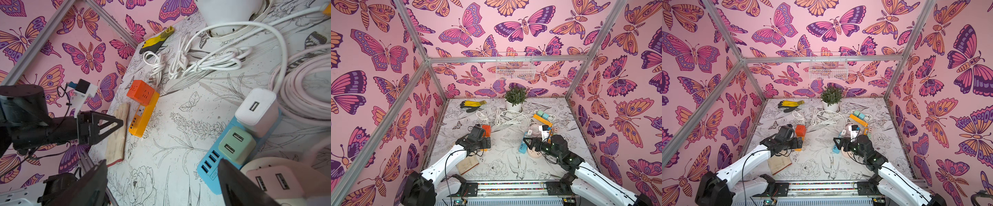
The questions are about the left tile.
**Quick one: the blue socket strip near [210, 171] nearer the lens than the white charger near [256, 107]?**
nope

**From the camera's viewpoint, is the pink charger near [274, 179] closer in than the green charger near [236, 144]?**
yep

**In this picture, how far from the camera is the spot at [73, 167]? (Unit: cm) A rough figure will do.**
It's about 65 cm away.

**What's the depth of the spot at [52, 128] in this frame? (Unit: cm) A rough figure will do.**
It's roughly 25 cm from the lens.

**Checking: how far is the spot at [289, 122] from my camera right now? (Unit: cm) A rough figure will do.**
18 cm or so.

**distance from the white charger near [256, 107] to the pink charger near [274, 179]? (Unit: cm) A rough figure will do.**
Looks like 7 cm.

